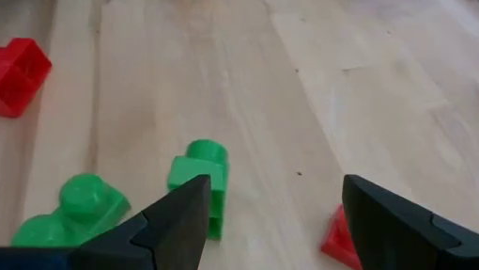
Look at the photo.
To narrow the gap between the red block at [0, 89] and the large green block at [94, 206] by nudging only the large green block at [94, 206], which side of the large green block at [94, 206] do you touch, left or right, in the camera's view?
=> Right.
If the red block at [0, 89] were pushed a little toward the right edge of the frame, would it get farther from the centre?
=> No.
